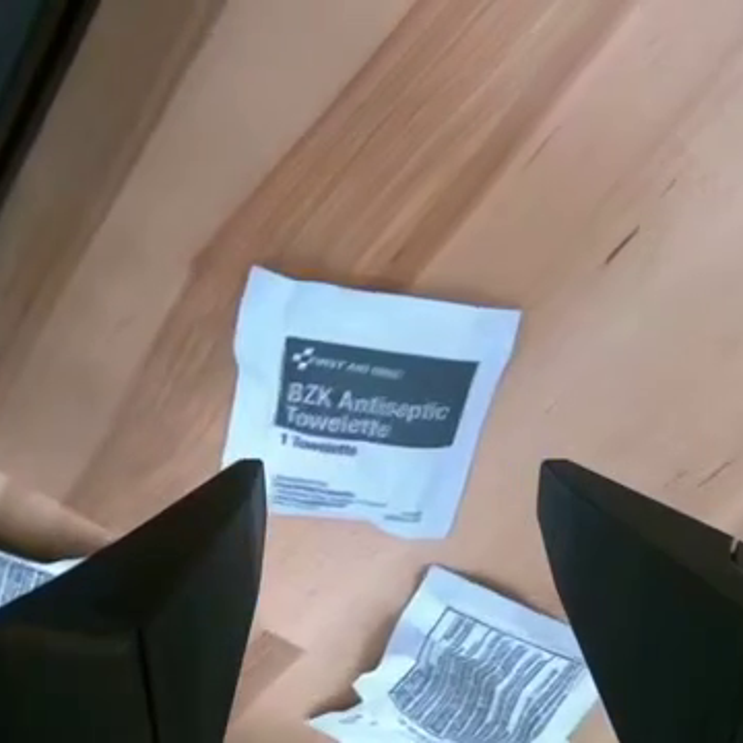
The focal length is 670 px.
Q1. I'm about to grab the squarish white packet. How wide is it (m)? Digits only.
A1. 0.049

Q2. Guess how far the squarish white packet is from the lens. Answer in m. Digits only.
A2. 0.128

